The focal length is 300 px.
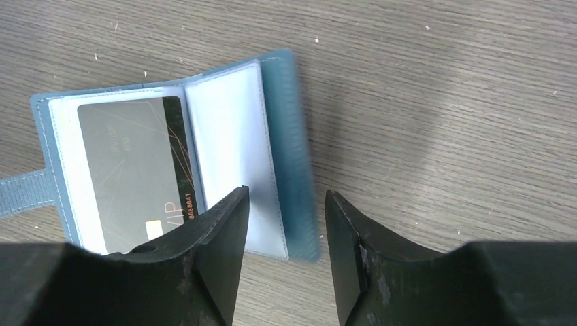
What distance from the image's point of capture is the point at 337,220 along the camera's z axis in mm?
113

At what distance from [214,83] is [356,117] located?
79 millimetres

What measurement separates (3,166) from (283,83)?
0.209 metres

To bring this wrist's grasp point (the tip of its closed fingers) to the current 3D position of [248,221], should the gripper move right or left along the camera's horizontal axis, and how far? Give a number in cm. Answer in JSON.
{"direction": "left", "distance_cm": 1.9}

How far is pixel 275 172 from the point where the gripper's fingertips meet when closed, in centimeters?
1.4

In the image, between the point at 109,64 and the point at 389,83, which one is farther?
the point at 109,64

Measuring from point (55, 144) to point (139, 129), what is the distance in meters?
0.047

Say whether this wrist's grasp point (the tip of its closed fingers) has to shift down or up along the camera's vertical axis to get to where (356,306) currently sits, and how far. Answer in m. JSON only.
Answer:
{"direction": "down", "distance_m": 0.023}

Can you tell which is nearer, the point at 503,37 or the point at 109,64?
the point at 503,37

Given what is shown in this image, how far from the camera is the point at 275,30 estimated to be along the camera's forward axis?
0.161 metres

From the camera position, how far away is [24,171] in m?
0.202

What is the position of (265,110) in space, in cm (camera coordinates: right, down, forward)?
(-1.3, -2.8, 15.1)

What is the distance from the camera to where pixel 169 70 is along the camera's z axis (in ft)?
0.571

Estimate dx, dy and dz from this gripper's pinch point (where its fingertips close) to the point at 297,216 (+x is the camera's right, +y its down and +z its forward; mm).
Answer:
(7, 12, 11)

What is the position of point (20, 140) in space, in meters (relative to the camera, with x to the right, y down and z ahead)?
(-0.184, -0.016, 0.199)

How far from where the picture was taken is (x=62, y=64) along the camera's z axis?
0.184 m

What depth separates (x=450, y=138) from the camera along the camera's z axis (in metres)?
0.156

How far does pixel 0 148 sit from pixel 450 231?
29.7 centimetres

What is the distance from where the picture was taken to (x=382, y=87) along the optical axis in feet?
0.515

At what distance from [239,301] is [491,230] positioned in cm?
15.7

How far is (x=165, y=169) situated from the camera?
16.4 centimetres

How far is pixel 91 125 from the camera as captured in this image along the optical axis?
157 millimetres

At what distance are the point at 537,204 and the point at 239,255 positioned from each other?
6.15 inches

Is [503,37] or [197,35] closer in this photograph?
[503,37]

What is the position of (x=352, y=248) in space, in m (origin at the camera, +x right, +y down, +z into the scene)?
(0.018, 0.025, 0.086)
